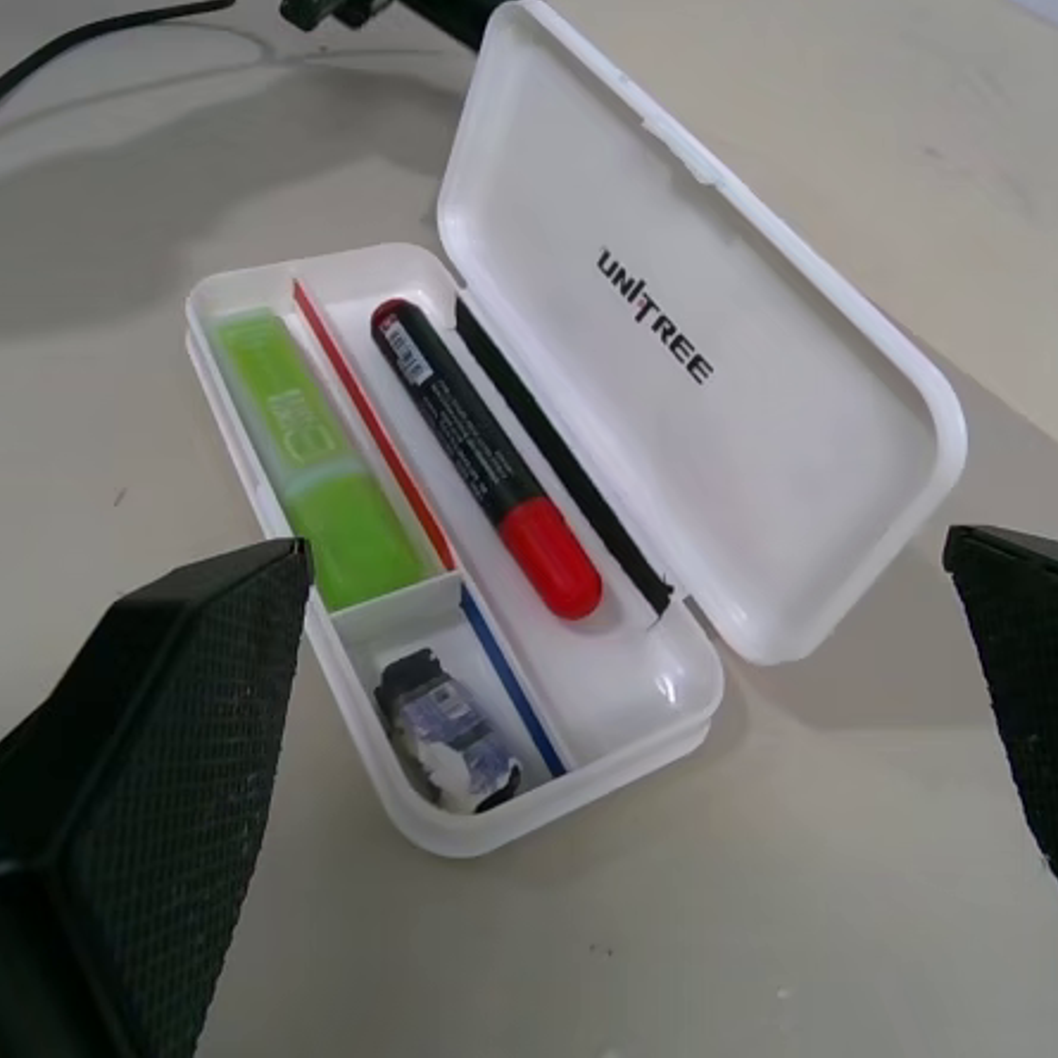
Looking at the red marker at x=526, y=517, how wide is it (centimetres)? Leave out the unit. 1.6
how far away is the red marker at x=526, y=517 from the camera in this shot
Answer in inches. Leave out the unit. 10.0
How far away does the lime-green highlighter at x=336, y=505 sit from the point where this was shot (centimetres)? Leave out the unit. 24.9
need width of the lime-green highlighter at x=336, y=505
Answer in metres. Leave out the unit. 0.025
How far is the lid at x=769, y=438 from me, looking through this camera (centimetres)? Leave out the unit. 22.4
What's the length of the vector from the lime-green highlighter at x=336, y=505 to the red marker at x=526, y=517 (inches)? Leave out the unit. 2.0
